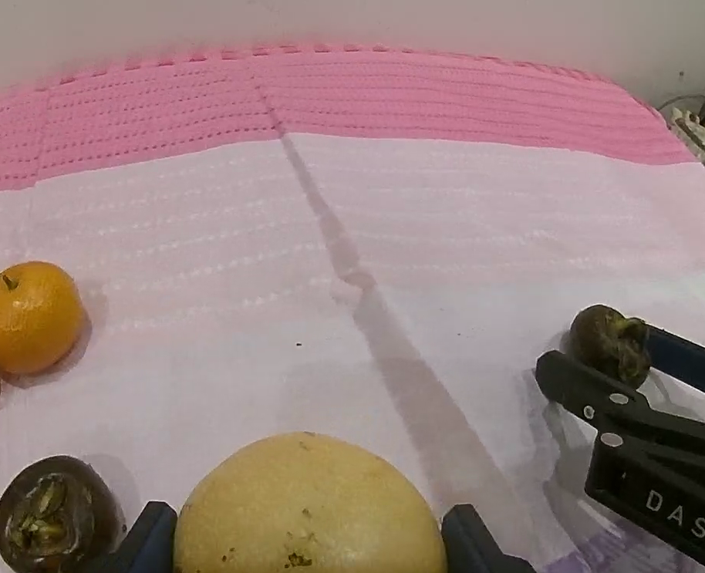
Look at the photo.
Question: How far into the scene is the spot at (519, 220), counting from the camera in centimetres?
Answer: 25.5 centimeters

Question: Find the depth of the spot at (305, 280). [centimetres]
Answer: 19.3 centimeters

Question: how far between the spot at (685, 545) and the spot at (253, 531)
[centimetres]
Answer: 11.1 centimeters

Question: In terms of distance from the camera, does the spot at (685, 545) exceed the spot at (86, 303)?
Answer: no

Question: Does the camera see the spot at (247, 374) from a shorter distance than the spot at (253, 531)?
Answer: no

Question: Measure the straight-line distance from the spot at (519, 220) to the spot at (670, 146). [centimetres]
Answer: 32.8 centimeters

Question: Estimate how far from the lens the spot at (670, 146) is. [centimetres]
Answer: 41.9 centimeters

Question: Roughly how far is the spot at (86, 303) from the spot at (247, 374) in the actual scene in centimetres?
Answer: 7.4 centimeters

